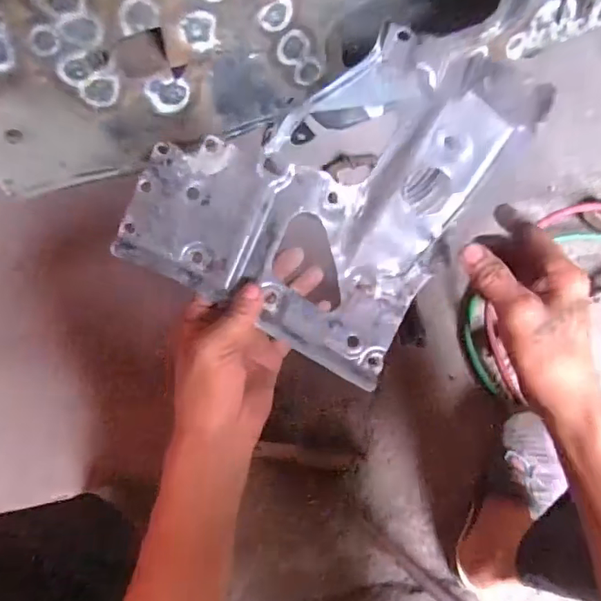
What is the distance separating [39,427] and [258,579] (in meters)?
0.43

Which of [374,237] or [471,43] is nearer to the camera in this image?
[374,237]

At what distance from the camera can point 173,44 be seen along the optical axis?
18.41 inches

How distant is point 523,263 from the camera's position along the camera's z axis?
386 mm

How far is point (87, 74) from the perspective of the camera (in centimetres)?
45.7

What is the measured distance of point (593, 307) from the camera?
33.09 inches

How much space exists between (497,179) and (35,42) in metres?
0.79

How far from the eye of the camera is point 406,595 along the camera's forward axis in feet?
2.27

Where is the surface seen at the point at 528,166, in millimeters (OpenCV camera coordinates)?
(430, -254, 958)

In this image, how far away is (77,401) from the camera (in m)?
0.85

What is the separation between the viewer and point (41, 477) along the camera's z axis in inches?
31.78

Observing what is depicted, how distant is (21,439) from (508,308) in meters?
0.79

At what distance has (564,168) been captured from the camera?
959 mm

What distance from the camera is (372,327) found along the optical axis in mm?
411

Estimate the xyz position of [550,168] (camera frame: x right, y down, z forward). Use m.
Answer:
(0.474, -0.250, 0.959)

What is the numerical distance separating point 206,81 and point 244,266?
8.92 inches

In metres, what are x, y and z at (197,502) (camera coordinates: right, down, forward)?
(-0.068, 0.133, 0.333)

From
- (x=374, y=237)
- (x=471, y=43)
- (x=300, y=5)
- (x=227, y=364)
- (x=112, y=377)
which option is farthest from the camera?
(x=112, y=377)

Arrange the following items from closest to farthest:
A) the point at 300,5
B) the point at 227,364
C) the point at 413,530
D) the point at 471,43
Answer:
the point at 227,364 < the point at 300,5 < the point at 471,43 < the point at 413,530

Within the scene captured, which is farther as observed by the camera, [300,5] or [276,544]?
[276,544]

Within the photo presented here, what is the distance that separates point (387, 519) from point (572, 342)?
48.7cm

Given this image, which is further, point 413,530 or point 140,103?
point 413,530

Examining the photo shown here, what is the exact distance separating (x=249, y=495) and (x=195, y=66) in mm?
589
